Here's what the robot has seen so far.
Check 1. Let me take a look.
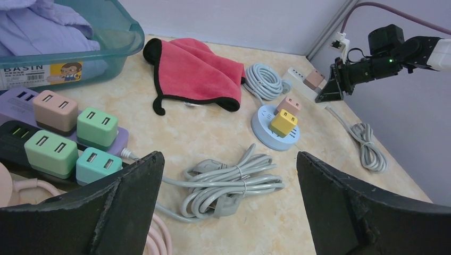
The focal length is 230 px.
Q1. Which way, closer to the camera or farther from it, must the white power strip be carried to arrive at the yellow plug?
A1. Closer.

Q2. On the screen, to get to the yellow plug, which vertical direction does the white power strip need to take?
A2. Down.

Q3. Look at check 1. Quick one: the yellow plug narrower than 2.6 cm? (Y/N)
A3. N.

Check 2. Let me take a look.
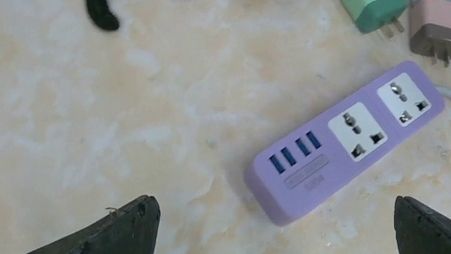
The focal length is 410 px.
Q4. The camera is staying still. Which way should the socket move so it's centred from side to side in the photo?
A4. Left.

